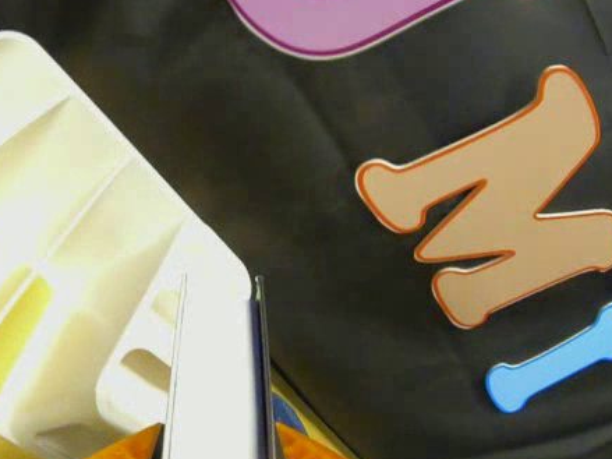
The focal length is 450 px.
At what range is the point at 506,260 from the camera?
54.2 centimetres

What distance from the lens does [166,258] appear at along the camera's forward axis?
36.4cm

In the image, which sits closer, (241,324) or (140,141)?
(241,324)

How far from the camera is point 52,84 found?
1.108ft

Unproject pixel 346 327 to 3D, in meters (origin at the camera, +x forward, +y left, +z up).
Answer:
(0.638, -0.062, -0.161)

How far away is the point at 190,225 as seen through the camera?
40.3 centimetres

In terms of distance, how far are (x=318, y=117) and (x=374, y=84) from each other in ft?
0.246

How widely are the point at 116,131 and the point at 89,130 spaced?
0.084 ft

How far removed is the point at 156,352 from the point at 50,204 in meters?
0.216

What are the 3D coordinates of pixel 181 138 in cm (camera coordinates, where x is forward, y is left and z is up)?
(51.6, 14.9, 12.6)

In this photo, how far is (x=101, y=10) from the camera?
0.444 metres

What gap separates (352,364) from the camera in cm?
69.0

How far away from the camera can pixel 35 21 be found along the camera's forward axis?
0.445m

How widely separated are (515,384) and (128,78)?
80.9 cm

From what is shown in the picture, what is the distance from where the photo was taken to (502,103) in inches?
16.75

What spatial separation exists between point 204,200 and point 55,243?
205 millimetres

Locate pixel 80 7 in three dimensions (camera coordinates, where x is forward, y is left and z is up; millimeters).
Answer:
(442, 269, 322)

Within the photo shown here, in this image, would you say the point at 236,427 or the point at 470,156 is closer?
the point at 236,427

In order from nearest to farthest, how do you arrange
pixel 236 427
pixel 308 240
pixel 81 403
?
1. pixel 236 427
2. pixel 81 403
3. pixel 308 240

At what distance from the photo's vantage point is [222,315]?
163mm

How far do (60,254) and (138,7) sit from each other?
340 mm

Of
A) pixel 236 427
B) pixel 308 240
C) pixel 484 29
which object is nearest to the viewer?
pixel 236 427

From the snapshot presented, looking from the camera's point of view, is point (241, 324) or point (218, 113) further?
point (218, 113)
